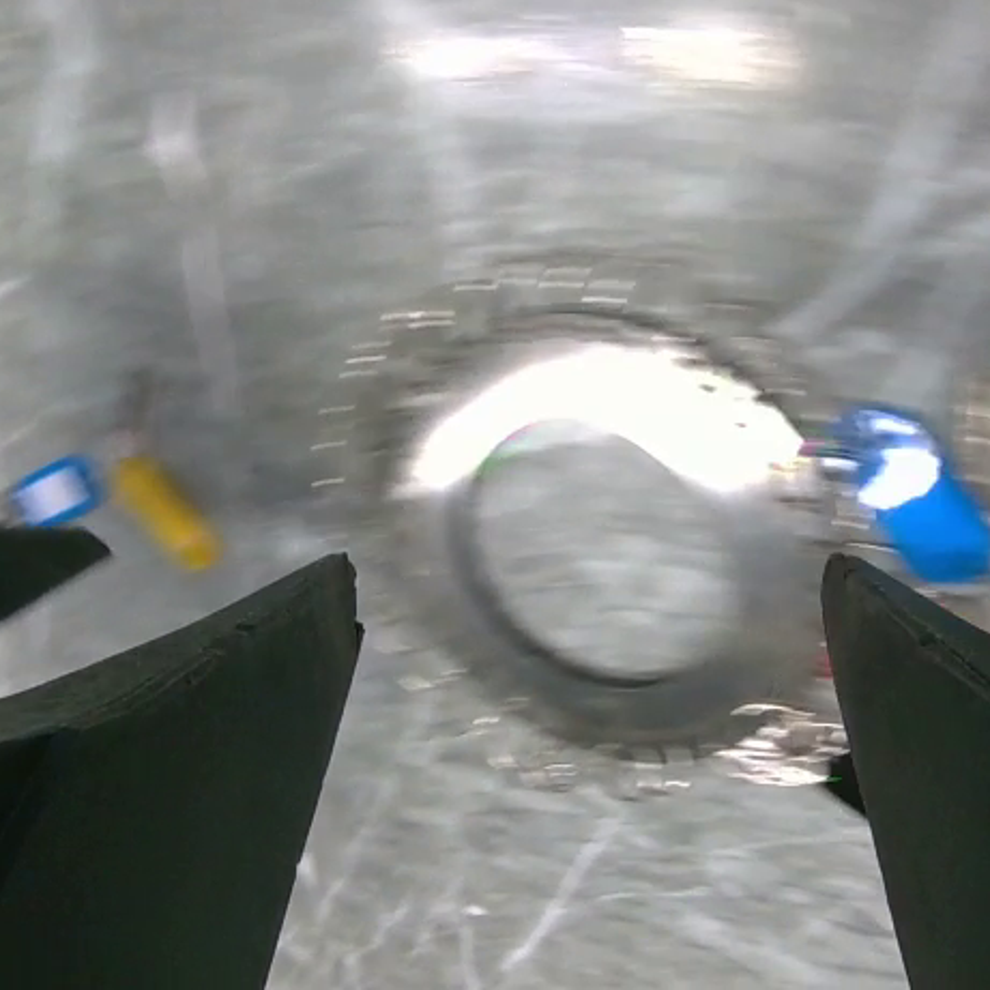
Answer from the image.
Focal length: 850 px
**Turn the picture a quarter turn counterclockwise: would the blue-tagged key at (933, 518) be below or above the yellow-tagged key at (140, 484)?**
Above.

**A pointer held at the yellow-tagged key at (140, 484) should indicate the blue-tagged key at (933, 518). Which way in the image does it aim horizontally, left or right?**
Right.

